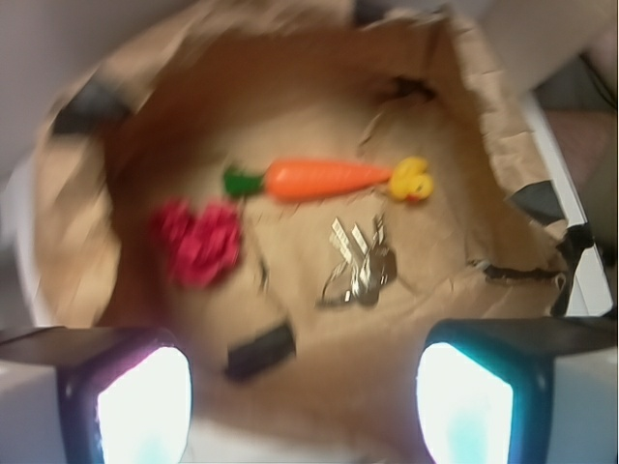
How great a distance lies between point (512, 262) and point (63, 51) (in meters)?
0.322

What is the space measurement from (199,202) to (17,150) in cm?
16.0

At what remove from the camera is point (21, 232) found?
9.22 inches

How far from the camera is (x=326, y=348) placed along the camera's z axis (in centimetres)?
22.9

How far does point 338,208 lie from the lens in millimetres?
246

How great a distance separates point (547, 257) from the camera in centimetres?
15.0

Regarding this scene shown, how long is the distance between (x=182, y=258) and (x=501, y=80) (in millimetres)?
198

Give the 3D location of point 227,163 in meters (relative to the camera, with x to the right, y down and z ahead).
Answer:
(-0.051, -0.056, 0.244)

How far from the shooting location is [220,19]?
0.159 meters

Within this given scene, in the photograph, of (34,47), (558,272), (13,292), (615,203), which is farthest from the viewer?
(615,203)

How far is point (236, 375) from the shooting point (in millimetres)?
218

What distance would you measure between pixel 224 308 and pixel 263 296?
1.14 inches

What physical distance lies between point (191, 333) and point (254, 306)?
4.8cm

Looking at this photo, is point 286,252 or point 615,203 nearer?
point 286,252

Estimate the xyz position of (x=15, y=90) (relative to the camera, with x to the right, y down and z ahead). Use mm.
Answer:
(-196, -103, 202)

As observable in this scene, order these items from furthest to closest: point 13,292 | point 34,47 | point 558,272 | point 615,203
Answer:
1. point 615,203
2. point 13,292
3. point 34,47
4. point 558,272

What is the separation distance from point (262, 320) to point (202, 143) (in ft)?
0.461

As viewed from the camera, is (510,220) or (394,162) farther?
(394,162)

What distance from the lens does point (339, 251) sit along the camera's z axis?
0.242 metres

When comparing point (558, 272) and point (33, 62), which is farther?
point (33, 62)

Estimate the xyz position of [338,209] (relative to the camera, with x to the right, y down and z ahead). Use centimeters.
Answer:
(3.4, -2.1, 24.6)

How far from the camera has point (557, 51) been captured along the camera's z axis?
7.80 inches

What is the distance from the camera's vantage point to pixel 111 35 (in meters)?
0.197
